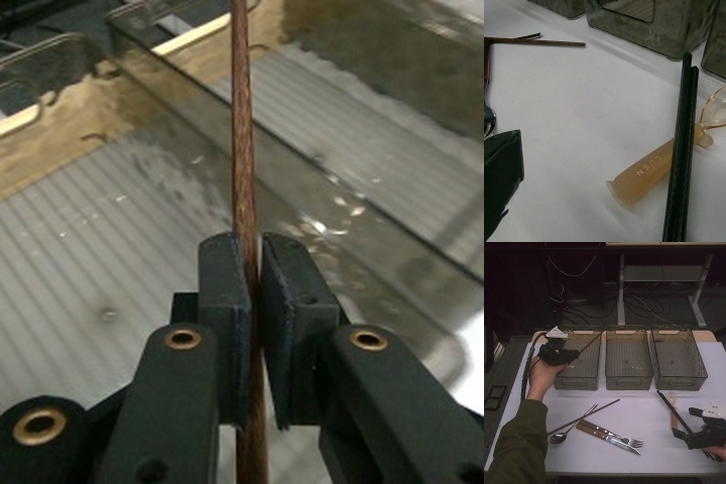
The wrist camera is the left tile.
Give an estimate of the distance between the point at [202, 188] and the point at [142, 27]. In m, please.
0.134 meters.
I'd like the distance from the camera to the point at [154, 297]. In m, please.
0.238 meters.
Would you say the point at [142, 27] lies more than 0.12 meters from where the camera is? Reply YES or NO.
YES.
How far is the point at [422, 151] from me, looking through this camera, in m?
0.321 meters.
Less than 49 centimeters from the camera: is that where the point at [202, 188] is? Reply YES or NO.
YES.
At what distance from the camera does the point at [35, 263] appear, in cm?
24.4 centimeters.
